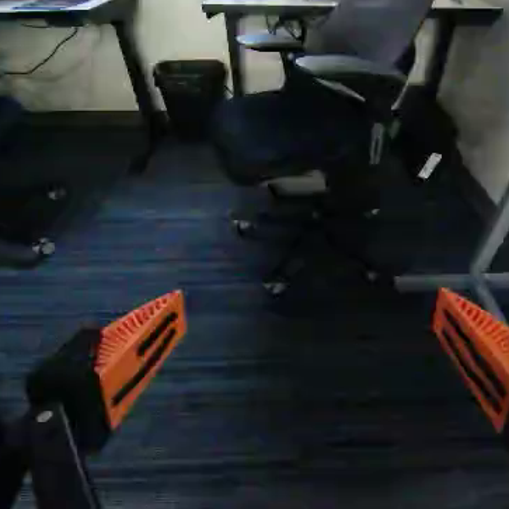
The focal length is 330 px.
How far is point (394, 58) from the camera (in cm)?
82.9
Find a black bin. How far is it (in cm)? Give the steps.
Location: (192, 83)
Edges: (189, 60), (189, 139)
Span in the image = 139 - 60 = 79 px
Actual span ≈ 43.4 cm
Distance from the camera = focal length · actual span / span in the image = 330 · 43.4 / 79 = 181.3 cm
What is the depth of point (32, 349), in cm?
102.9
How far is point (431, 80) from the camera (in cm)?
195.7
